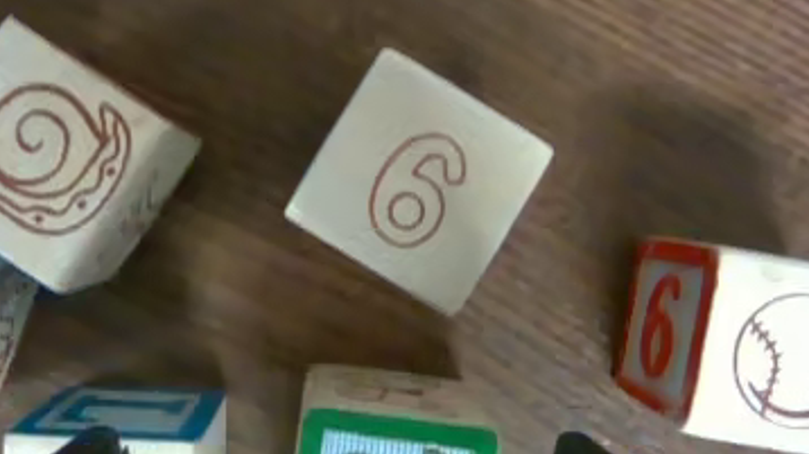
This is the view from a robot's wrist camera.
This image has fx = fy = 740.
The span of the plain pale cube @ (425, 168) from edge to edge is 3 cm.
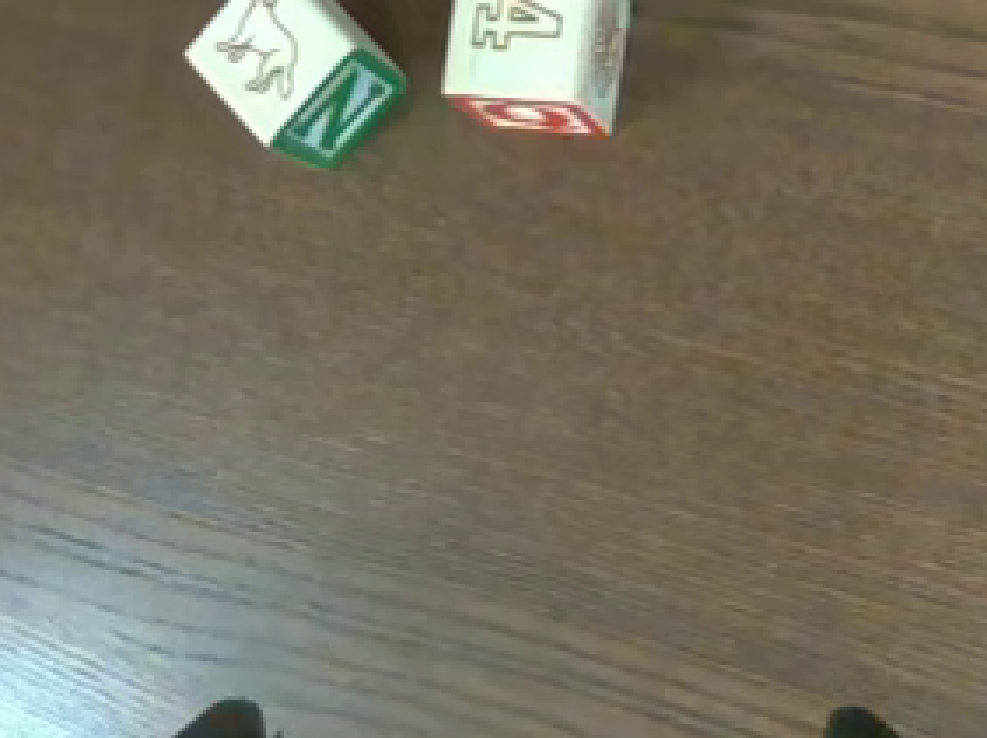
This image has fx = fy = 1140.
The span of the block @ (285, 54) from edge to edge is 4 cm.
